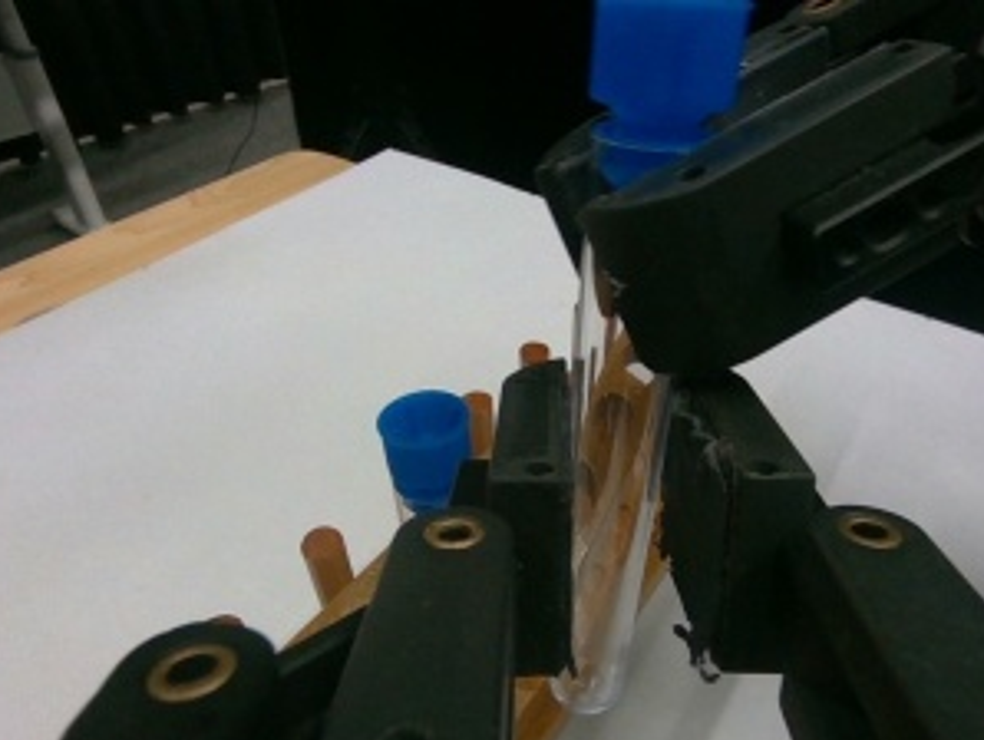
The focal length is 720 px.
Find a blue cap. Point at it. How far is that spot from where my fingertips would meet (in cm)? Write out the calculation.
Where the fingertips would meet: at (612, 445), depth ≈ 11.4 cm
Blue cap: at (421, 421), depth ≈ 12.9 cm
Ahead = object depth - fingertip depth = 12.9 - 11.4 = 1.5 cm
Right of the fingertips ≈ -3.3 cm
Down from the fingertips ≈ -0.3 cm
Distance = √(ahead² + right² + down²) = √(1.5² + (-3.3)² + (-0.3)²) = 3.6 cm
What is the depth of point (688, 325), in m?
0.070
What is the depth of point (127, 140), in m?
2.036
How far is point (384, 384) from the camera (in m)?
0.327
